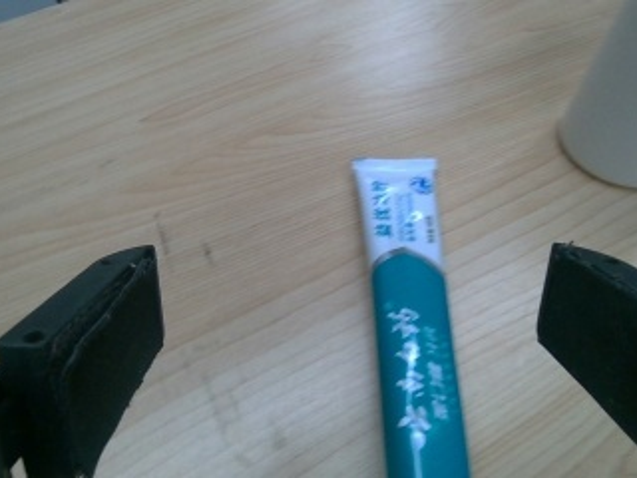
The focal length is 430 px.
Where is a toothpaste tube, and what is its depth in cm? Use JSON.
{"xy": [419, 377], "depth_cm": 16.7}
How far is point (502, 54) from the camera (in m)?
0.294
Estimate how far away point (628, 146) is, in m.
0.211
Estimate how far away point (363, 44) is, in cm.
31.1
